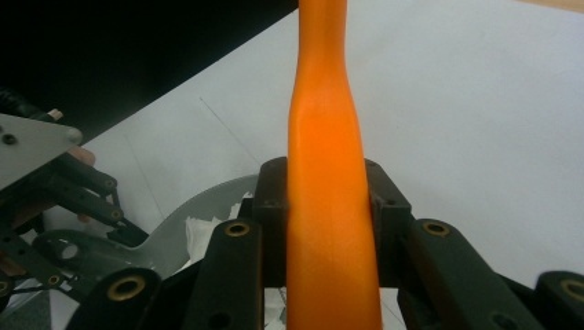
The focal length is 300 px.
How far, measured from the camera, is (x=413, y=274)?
0.230ft

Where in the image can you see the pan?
(200,200)

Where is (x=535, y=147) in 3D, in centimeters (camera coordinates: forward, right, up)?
(19.8, 16.2, 1.1)

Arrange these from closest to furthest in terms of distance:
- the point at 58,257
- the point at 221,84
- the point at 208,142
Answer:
the point at 58,257
the point at 208,142
the point at 221,84

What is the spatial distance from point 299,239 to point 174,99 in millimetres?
324

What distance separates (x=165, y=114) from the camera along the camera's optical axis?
13.31 inches

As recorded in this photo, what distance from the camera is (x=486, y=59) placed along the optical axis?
25.4 centimetres

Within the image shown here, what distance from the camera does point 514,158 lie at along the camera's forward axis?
197mm

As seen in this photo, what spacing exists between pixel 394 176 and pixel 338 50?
130 millimetres

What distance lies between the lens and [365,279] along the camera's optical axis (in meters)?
0.07

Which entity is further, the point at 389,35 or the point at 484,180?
the point at 389,35

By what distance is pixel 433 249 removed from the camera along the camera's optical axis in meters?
0.06

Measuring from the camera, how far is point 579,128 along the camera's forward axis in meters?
0.20

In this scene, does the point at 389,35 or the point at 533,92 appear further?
the point at 389,35

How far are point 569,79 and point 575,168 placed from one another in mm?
82

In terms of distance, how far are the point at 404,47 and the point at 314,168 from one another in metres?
0.26

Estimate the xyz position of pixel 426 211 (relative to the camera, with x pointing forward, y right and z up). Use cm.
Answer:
(19.3, 8.7, -3.0)

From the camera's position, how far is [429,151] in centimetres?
21.8
